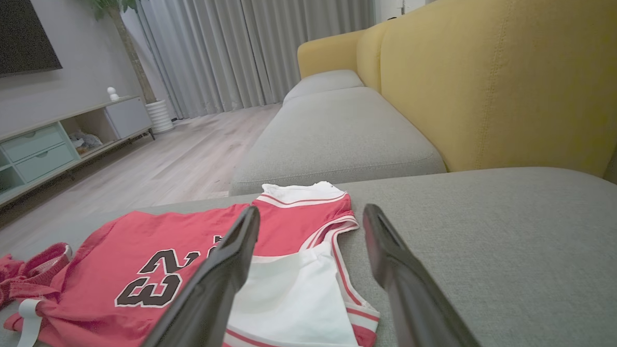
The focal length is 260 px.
What margin of depth does the point at 148,91 have over the jersey near 126,232 (centimetres)?
Taking the jersey near 126,232 as the reference, the point at 148,91 is farther away by 271 centimeters.

What is the true 3D distance from the jersey near 126,232 to the point at 228,33 (centimetres)?
The distance separating the jersey near 126,232 and the point at 228,33 is roughly 368 centimeters.

I want to know how far the point at 283,52 is from the camera. (Unit: centimetres)
The range from the camera to the point at 283,52 is 352 centimeters.

How far from the camera would you say the point at 509,258 is (centimetres)?
The range from the camera to the point at 509,258 is 25 centimeters.

